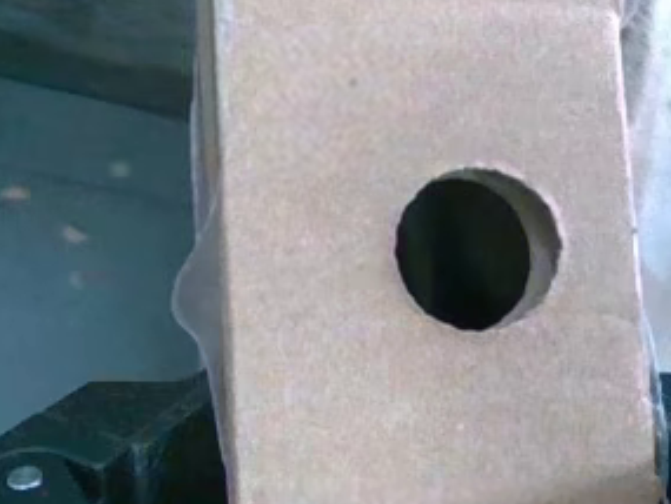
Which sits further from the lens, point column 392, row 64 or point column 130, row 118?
point column 130, row 118
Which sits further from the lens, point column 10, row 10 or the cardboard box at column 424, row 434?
point column 10, row 10
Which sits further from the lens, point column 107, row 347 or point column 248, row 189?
point column 107, row 347
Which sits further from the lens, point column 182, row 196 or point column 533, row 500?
point column 182, row 196
